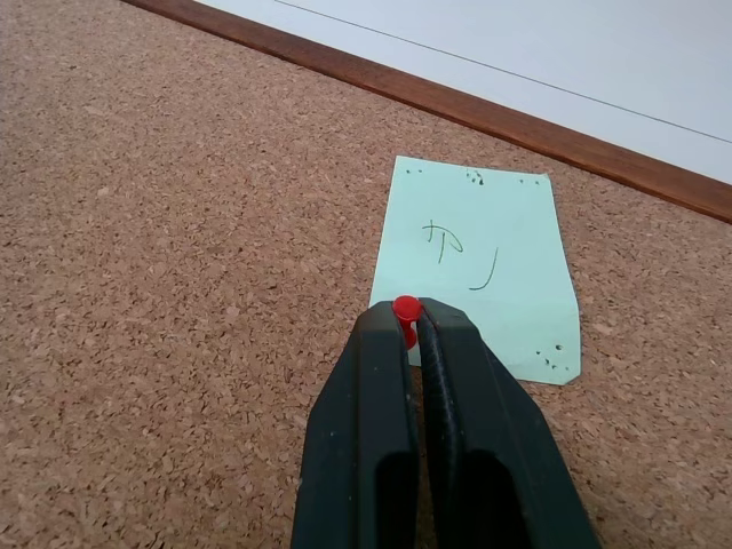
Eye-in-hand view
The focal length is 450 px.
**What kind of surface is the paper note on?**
A cork board

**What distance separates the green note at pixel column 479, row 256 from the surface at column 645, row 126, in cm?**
13.0cm

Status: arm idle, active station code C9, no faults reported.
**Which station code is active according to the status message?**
C9

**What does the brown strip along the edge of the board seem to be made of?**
It seems to be made of wood.

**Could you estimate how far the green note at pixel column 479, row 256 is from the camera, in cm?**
12.4cm

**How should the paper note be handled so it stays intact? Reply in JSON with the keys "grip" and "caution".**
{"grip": "light pinch at an edge", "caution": "free it from any pin before pulling, as it could tear"}

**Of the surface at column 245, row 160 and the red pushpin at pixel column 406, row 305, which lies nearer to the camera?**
The red pushpin at pixel column 406, row 305

